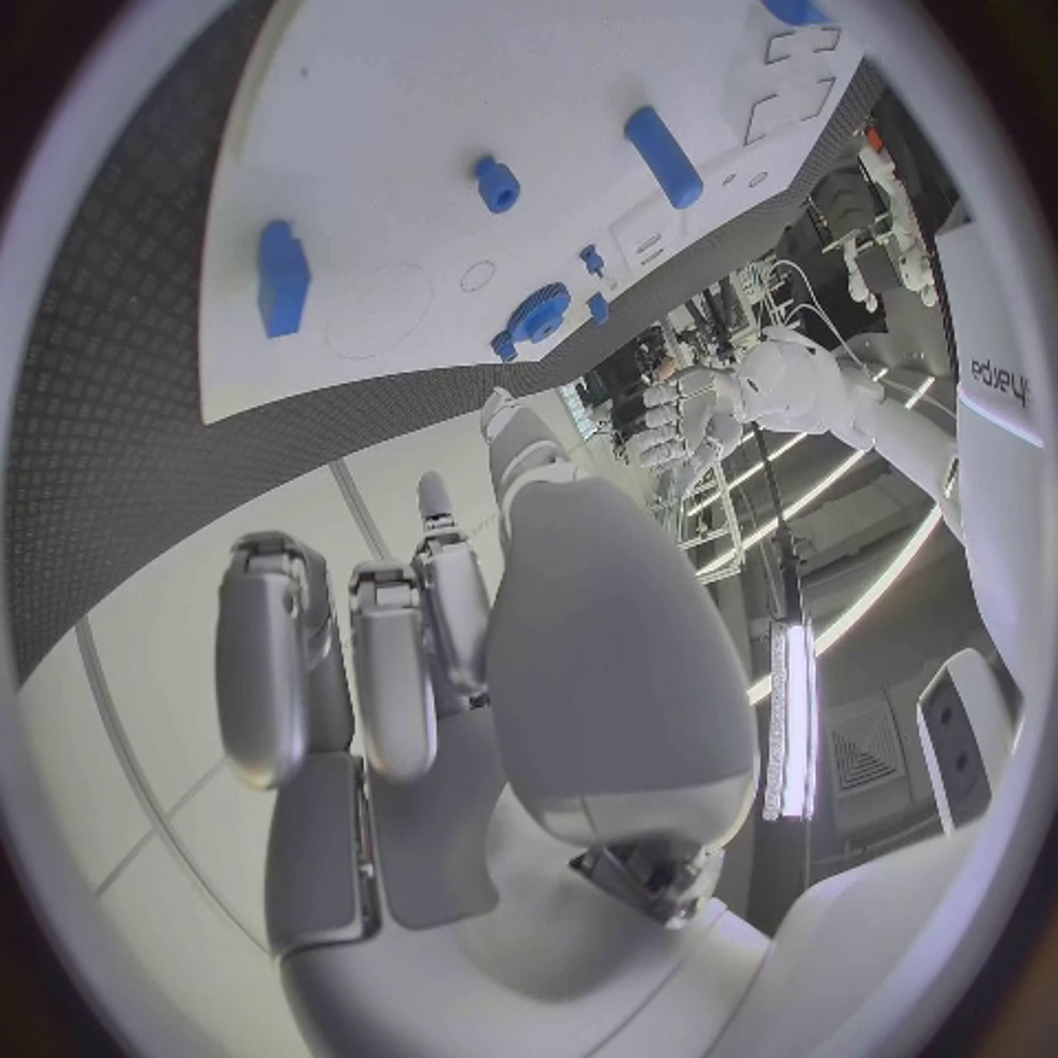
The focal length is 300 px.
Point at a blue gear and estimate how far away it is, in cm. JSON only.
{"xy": [538, 318], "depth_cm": 23.6}
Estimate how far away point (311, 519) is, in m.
0.746
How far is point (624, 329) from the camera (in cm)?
54.5
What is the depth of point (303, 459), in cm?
22.7
